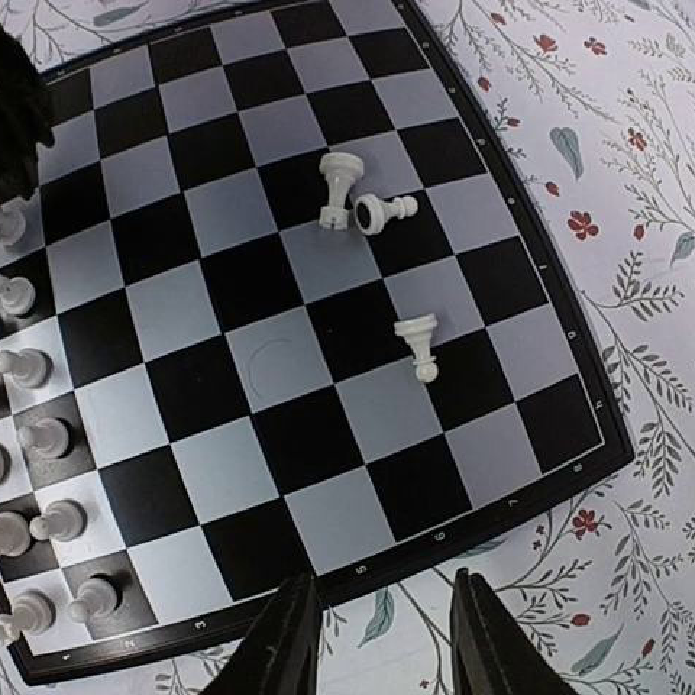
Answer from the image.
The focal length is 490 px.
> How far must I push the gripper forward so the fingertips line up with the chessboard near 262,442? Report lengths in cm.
Approximately 7.8 centimeters.
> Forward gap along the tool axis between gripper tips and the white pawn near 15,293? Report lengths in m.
The white pawn near 15,293: 0.091 meters.
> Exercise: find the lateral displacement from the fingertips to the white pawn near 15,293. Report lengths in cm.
Roughly 14.4 centimeters left.
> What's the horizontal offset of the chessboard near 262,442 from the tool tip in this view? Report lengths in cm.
4.1 centimeters left, approximately.
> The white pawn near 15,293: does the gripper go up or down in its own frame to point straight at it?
Move up.
